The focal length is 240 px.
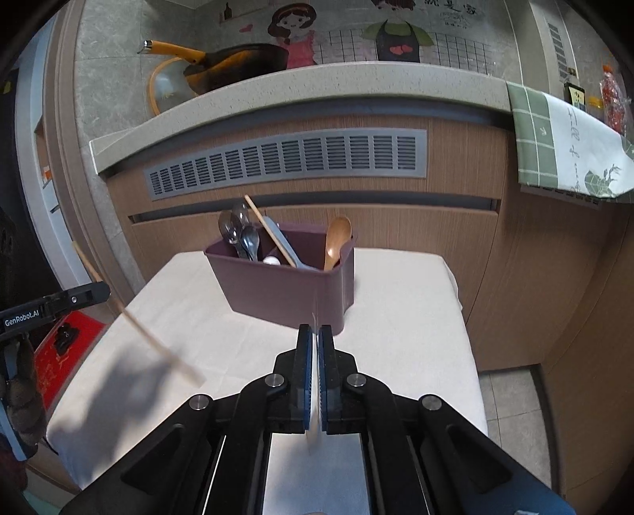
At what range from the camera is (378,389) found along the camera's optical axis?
74 millimetres

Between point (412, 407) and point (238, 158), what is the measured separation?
44.7 cm

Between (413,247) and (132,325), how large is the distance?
0.541 m

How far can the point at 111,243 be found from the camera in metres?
0.528

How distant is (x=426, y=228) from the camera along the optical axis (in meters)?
0.400

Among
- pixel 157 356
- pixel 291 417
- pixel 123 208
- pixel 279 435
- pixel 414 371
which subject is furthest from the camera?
pixel 123 208

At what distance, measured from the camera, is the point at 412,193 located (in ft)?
1.251

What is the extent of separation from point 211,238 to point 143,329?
257 millimetres

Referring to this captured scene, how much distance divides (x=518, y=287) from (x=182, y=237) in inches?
31.51

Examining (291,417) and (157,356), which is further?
(157,356)

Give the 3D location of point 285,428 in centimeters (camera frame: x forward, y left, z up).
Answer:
(6.7, 1.0, -5.2)

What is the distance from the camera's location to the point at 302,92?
295 mm

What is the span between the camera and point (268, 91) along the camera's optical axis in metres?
0.300

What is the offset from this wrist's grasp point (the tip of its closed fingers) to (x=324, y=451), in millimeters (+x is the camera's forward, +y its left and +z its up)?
(51, -7, -132)

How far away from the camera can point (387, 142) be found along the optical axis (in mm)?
335

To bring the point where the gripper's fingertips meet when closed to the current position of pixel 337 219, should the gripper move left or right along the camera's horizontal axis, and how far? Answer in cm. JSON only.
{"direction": "right", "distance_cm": 2.4}

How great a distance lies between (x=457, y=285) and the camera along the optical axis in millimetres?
447

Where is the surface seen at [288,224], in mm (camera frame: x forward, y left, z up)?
(331, 37, 61)

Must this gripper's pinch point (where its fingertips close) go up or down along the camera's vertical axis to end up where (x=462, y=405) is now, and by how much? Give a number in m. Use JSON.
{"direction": "down", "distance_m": 0.105}

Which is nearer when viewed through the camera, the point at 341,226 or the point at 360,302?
the point at 341,226

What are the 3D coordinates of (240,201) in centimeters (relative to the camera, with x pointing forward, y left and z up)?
(45.4, 14.9, 13.2)

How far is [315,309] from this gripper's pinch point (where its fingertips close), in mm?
147

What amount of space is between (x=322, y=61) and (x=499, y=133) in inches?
29.10

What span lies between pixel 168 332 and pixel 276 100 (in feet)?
1.314

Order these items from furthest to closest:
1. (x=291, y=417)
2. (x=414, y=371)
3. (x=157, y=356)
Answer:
1. (x=157, y=356)
2. (x=414, y=371)
3. (x=291, y=417)

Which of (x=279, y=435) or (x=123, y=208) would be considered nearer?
(x=279, y=435)

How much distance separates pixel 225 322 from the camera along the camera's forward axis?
337mm
